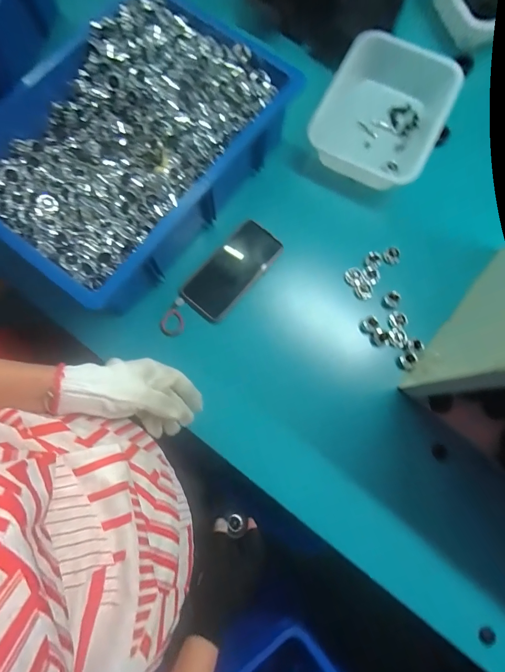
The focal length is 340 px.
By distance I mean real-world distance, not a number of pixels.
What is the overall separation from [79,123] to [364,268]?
1.690ft

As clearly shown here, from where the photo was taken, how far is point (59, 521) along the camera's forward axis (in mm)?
264

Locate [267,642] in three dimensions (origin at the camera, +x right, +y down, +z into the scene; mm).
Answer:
(36, 722, 804)

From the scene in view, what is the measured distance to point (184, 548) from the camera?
36.7cm

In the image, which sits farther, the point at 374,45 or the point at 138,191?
the point at 374,45

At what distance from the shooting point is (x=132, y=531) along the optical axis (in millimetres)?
280

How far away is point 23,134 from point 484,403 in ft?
2.658

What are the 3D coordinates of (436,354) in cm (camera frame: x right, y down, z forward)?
(28.3, 2.9, 52.5)

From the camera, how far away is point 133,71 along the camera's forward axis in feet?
1.678

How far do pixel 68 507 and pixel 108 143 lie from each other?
532 millimetres

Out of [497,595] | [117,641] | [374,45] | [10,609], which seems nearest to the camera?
[10,609]

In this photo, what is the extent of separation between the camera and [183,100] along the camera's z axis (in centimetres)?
53.5

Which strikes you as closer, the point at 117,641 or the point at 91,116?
the point at 117,641

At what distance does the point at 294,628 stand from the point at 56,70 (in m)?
1.215

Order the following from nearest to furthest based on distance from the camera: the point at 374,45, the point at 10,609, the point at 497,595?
the point at 10,609 → the point at 497,595 → the point at 374,45

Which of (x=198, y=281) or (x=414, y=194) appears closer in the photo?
(x=198, y=281)

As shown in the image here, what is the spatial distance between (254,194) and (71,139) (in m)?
0.308

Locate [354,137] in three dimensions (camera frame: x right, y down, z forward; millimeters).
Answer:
(183, -360, 617)

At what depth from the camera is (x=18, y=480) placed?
8.15 inches

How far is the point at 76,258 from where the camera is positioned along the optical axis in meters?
0.461

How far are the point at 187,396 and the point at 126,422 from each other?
77 millimetres

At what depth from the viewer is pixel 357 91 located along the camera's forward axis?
2.079 feet

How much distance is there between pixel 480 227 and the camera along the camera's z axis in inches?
26.07
